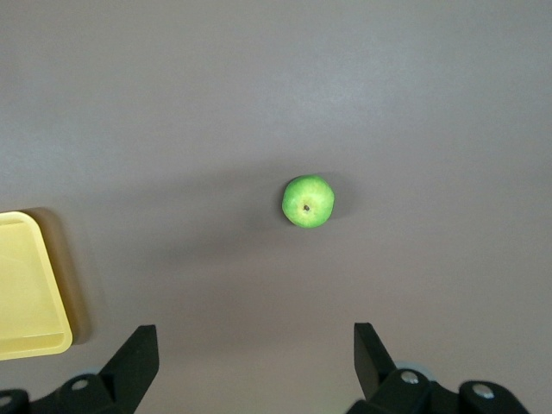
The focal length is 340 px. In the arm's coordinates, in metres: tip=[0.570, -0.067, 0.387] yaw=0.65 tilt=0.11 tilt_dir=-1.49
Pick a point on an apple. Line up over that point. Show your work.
Apple: pixel (307, 203)
Going straight down, the gripper lands at: (282, 200)
Gap right in the image ≈ 0.037 m
Gap up in the image ≈ 0.001 m
Image right, in the arm's axes = (cos(yaw), sin(yaw)) = (cos(0.65), sin(0.65)) = (0.796, 0.605)
Image up, in the arm's axes = (-sin(yaw), cos(yaw)) = (-0.605, 0.796)
Move = gap right · image right + gap up · image up = 0.037 · (0.796, 0.605) + 0.001 · (-0.605, 0.796) = (0.029, 0.023) m
New position = tip + move = (0.570, -0.067) + (0.029, 0.023) = (0.599, -0.044) m
Length of the move = √(0.029² + 0.023²) = 0.037 m
Lined up to begin with (within 0.02 m)? 0.037 ≥ 0.02, so no
